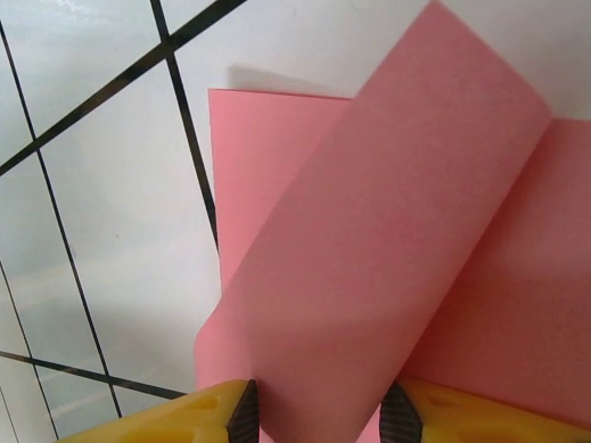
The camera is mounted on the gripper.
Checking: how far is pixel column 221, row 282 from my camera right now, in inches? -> Looks like 4.8 in.
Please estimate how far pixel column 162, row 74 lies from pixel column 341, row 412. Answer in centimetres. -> Estimated: 9.2 cm.
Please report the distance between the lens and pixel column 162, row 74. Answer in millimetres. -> 118 mm, roughly.
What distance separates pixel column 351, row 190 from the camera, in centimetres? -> I'd estimate 7.6 cm.
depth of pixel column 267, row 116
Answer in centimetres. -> About 9.7 cm.
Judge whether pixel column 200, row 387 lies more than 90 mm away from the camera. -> yep
